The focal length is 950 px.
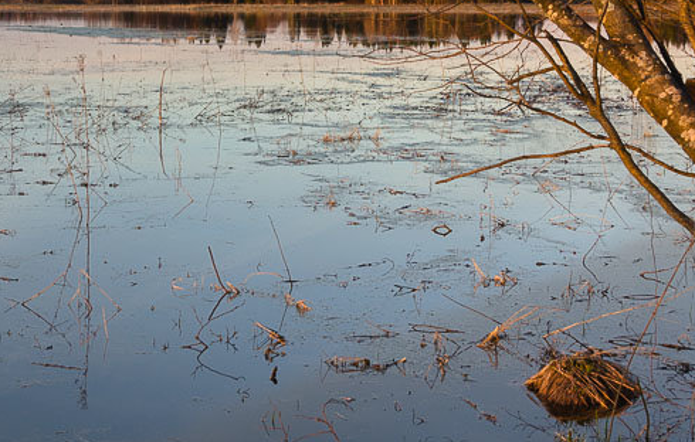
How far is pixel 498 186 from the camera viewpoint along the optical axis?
1008 centimetres

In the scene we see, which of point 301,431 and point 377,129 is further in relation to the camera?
point 377,129

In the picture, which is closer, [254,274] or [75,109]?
[254,274]

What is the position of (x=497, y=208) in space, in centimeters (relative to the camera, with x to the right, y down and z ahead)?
(133, -13, 904)

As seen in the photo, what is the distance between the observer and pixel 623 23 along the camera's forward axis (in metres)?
4.15

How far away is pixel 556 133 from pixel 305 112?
368 centimetres

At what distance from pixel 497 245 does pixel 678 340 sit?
1.95m

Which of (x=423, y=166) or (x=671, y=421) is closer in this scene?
(x=671, y=421)

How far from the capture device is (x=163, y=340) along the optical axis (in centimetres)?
544

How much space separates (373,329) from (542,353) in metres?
0.93

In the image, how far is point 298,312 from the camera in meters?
6.01

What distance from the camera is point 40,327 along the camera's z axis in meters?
5.50

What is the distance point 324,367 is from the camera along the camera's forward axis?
5215 mm

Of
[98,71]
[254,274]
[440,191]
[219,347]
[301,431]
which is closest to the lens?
[301,431]

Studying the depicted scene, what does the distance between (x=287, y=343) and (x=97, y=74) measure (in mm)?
14613

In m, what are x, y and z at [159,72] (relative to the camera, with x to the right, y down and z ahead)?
(-3.97, -3.12, 19.59)

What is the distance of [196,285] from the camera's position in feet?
21.0

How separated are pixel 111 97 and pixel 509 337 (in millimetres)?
10976

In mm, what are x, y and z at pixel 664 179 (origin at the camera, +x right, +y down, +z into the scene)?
(3118, -459, 10135)

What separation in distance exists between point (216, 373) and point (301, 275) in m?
1.74

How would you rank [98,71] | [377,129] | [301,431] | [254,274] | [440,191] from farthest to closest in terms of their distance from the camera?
[98,71]
[377,129]
[440,191]
[254,274]
[301,431]

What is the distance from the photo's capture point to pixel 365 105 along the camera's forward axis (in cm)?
1576

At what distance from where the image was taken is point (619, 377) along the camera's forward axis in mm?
5101
